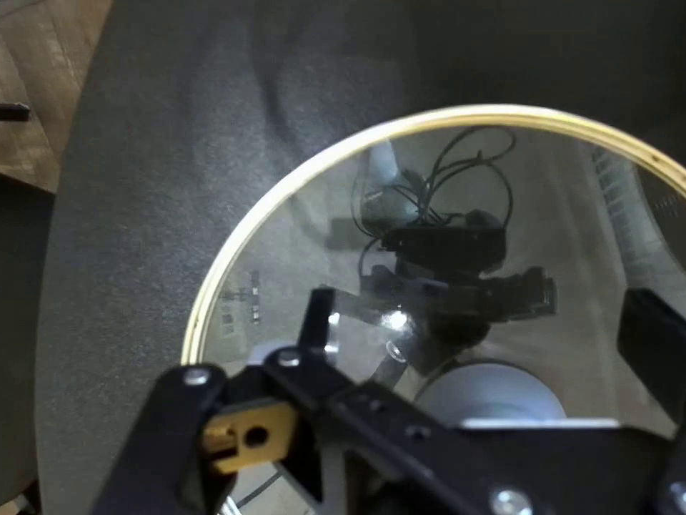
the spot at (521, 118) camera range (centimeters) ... 20
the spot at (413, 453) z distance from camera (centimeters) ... 8
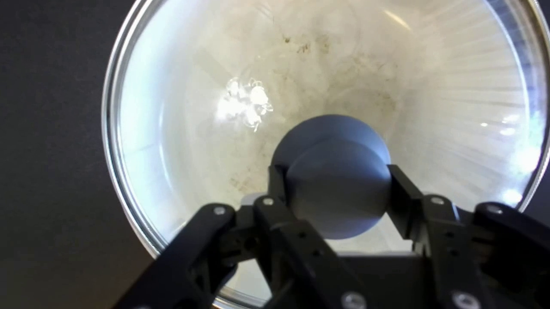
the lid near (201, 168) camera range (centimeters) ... 27
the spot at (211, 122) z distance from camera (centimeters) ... 26
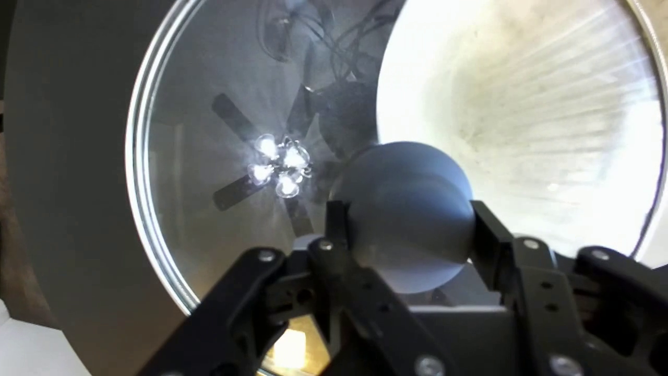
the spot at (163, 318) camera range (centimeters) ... 49
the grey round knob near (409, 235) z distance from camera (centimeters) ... 15
